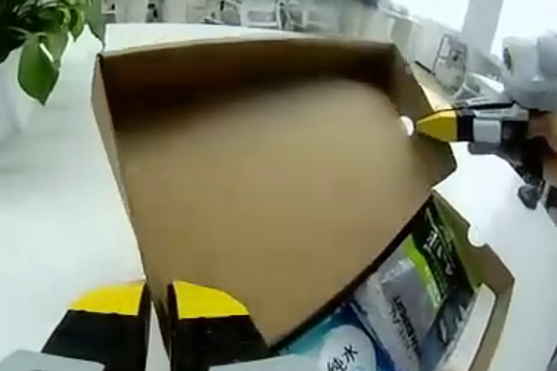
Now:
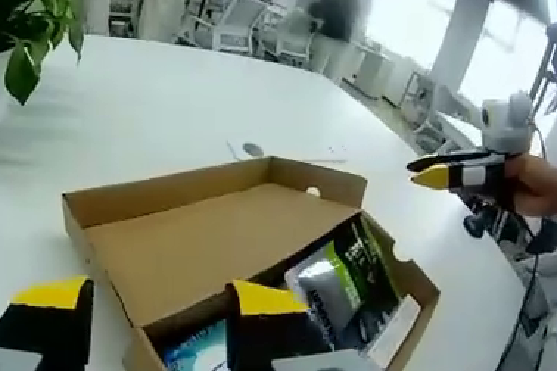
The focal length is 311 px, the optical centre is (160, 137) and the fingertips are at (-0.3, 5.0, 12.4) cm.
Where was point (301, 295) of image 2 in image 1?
[384, 302]
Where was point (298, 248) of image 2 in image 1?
[380, 248]
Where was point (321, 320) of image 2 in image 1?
[406, 328]
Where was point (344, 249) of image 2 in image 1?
[422, 241]
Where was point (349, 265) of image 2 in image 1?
[429, 259]
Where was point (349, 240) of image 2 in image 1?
[426, 229]
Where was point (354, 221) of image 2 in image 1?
[428, 205]
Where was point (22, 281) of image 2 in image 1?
[74, 288]
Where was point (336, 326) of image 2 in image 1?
[419, 331]
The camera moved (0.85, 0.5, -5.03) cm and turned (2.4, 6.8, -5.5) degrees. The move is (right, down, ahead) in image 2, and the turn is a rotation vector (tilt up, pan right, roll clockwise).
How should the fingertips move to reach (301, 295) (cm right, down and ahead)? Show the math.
In image 1: (384, 302)
Lens distortion: too large to triangulate
Estimated depth ≈ 20.9 cm
Right of the camera ≈ 11.4 cm
Down from the camera ≈ 12.7 cm
Offset = (right, down, depth) − fingertips = (11.4, 12.7, 20.9) − (-0.3, 5.0, 12.4) = (11.7, 7.7, 8.5) cm
Between the fingers? no
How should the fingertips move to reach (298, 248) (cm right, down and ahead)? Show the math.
In image 1: (380, 248)
Lens distortion: too large to triangulate
Estimated depth ≈ 23.9 cm
Right of the camera ≈ 12.0 cm
Down from the camera ≈ 9.6 cm
Offset = (right, down, depth) − fingertips = (12.0, 9.6, 23.9) − (-0.3, 5.0, 12.4) = (12.3, 4.6, 11.5) cm
Between the fingers? no
